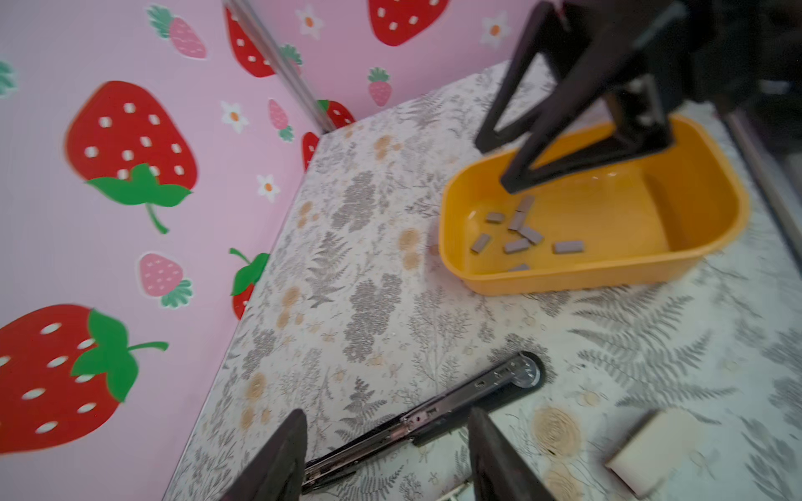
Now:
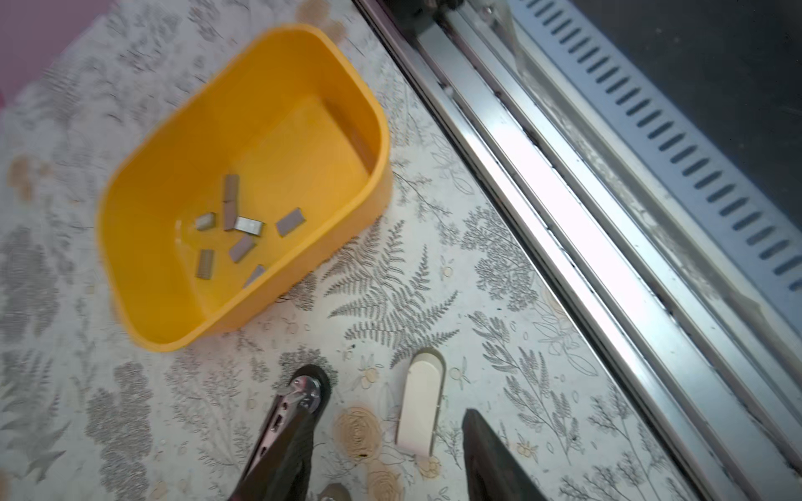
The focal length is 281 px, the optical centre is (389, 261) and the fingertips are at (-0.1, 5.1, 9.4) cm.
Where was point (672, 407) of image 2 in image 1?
out of view
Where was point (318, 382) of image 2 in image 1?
[538, 371]
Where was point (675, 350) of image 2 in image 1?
out of view
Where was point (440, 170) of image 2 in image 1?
[763, 275]
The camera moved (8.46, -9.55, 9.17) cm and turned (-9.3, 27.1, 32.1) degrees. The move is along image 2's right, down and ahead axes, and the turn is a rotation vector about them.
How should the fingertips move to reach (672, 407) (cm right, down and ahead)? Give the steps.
In image 1: out of view, so can't triangulate
Depth: about 18.2 cm
Right of the camera: about 18.4 cm
Down from the camera: about 8.8 cm
From the fingertips = (right, down, depth) - fingertips = (18.4, 8.8, 18.2) - (-0.1, 5.1, 9.4) = (18.5, 3.7, 8.8) cm
Would the fingertips close on that exact spot? no
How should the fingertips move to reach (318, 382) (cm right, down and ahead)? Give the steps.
In image 1: (538, 371)
Lens distortion: small
Corrected for the turn = (538, 371) rotated by (9.3, -27.1, -32.1) degrees = (414, 265)
Shift in y = 265 - 382 = -117 px
Pixels from centre = 265 - 261 = 4 px
Depth = (focal length * move down - pixels from centre * move ahead) / shift = (281 * (-9.55) - 4 * 9.17) / (-117) = (-2683.55 - 36.68) / (-117) = -2720.23 / (-117) = 23.2 cm
Right of the camera: about -5.9 cm
Down from the camera: about 9.3 cm
From the fingertips = (right, down, depth) - fingertips = (-5.9, 9.3, 23.2) - (-0.1, 5.1, 9.4) = (-5.8, 4.2, 13.8) cm
Would the fingertips close on that exact spot? no
